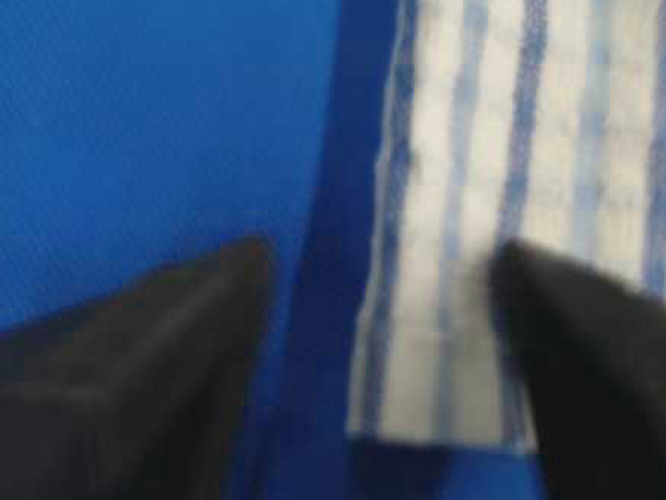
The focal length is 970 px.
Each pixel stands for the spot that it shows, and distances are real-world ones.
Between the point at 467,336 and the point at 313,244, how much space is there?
1.20 inches

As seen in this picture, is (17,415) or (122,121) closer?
(17,415)

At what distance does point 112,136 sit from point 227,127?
0.019 m

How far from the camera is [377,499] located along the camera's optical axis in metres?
0.163

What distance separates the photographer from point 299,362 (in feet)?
0.541

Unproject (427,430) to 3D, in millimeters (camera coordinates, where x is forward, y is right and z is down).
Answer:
(164, 16, 30)

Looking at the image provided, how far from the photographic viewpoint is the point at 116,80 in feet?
0.545

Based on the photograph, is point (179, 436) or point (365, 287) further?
point (365, 287)

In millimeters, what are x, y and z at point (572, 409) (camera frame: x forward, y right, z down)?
(115, 29, 19)

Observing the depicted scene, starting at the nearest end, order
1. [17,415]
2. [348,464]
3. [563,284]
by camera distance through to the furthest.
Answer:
[17,415], [563,284], [348,464]

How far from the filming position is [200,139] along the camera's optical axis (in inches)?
6.53

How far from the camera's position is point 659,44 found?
17.5cm

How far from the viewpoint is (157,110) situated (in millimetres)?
166

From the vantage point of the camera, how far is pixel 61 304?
162 millimetres

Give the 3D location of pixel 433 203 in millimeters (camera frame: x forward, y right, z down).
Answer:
(166, 17, -8)

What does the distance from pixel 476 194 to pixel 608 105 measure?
0.030m

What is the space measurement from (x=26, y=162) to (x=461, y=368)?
0.265ft

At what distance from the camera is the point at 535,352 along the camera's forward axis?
0.138 m

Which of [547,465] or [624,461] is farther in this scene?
[547,465]

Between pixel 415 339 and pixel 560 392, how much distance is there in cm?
4.0

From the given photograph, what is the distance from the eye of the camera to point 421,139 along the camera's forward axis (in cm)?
16.6

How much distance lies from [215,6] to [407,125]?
0.128 feet

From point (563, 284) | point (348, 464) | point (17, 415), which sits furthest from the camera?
point (348, 464)
